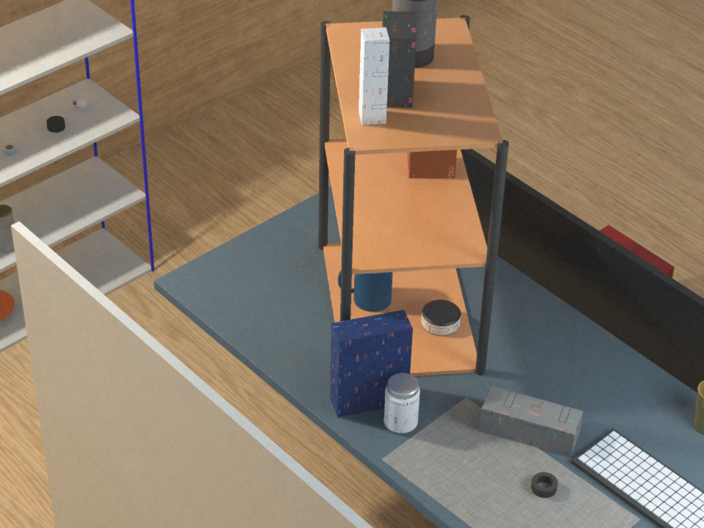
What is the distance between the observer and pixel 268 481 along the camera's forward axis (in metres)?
2.929

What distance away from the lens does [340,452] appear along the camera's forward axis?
4393 millimetres

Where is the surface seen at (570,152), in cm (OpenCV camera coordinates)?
(72.3, -36.9, 542.8)

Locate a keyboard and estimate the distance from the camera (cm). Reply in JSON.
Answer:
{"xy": [642, 482], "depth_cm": 325.2}

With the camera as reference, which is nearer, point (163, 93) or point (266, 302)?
point (266, 302)

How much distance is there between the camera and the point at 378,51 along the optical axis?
3036mm

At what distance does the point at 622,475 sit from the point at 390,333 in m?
0.541

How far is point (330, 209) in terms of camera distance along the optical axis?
3.909 metres

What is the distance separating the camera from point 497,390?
3.364m

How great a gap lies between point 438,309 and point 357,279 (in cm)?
18.9

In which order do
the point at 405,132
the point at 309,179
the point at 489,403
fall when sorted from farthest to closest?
the point at 309,179 > the point at 489,403 > the point at 405,132

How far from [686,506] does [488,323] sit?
0.543m

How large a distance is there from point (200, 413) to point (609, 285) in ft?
3.501

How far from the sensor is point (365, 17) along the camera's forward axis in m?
5.900

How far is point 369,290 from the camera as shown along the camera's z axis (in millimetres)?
3582

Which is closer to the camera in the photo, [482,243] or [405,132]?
[405,132]

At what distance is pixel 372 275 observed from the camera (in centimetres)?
355.4

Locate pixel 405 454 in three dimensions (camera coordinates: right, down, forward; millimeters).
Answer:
(107, 384, 3317)
